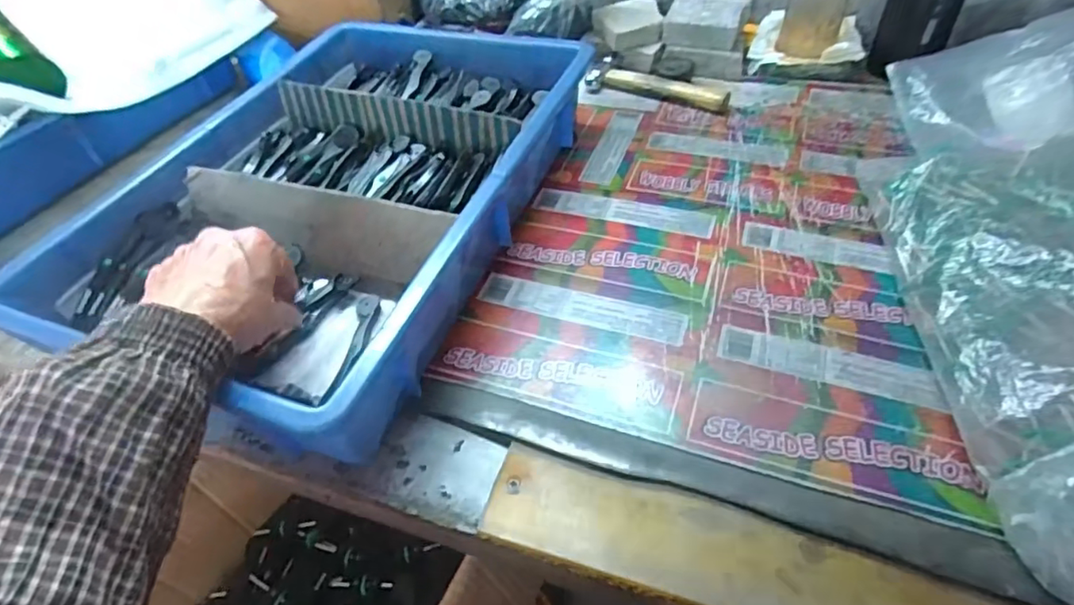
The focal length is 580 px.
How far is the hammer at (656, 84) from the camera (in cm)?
63.0
